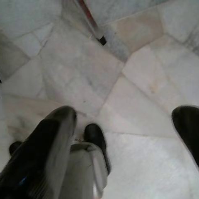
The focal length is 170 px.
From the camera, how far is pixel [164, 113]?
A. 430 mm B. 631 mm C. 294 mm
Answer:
B.
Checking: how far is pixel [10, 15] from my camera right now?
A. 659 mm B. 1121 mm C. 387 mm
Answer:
A.
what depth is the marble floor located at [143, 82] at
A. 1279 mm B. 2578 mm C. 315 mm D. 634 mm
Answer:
D.
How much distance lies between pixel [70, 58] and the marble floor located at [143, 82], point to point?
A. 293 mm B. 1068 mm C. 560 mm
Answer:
A.
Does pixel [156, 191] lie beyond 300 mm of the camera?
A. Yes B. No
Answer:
A.
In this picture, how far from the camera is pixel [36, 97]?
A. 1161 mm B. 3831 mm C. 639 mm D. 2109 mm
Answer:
C.
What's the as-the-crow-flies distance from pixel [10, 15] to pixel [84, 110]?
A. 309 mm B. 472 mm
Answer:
B.
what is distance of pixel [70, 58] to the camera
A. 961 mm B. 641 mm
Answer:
B.
